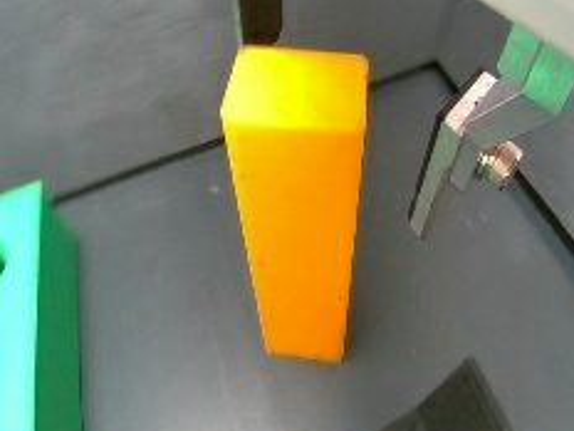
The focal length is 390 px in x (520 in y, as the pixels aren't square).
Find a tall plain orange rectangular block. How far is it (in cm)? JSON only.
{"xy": [293, 122], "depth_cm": 13.0}
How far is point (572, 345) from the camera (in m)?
0.245
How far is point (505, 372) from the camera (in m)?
0.237
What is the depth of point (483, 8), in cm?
32.8
